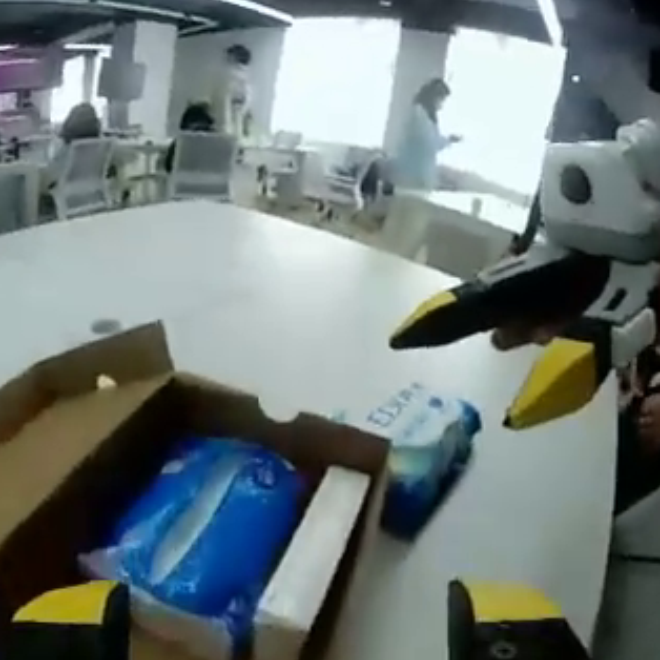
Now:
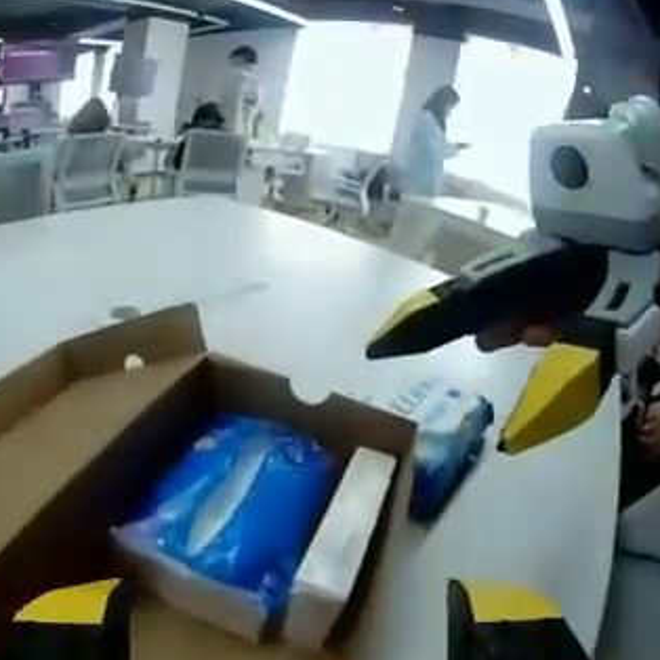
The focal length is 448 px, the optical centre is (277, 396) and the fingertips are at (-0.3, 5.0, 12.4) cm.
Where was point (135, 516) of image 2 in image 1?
[102, 542]
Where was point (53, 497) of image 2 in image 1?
[17, 527]
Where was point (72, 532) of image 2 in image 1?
[41, 559]
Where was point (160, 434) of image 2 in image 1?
[129, 456]
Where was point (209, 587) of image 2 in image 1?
[173, 615]
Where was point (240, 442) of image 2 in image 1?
[208, 464]
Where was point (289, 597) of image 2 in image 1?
[252, 626]
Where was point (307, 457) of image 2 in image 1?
[278, 478]
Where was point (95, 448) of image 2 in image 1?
[58, 477]
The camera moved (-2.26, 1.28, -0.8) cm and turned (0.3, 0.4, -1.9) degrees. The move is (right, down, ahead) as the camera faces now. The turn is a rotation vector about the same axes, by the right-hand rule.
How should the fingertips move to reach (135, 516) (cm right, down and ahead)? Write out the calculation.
In image 1: (102, 542)
Lens distortion: too large to triangulate
Depth by eye ≈ 22.9 cm
Right of the camera ≈ -7.7 cm
Down from the camera ≈ 6.5 cm
From the fingertips = (right, down, depth) − fingertips = (-7.7, 6.5, 22.9) − (-0.3, 5.0, 12.4) = (-7.4, 1.5, 10.5) cm
If I closed now, would that point be between the fingertips? no
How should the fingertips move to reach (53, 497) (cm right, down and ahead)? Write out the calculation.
In image 1: (17, 527)
Lens distortion: too large to triangulate
Depth by eye ≈ 18.6 cm
Right of the camera ≈ -10.4 cm
Down from the camera ≈ 4.7 cm
From the fingertips = (right, down, depth) − fingertips = (-10.4, 4.7, 18.6) − (-0.3, 5.0, 12.4) = (-10.1, -0.3, 6.2) cm
If I closed now, would that point be between the fingertips? no
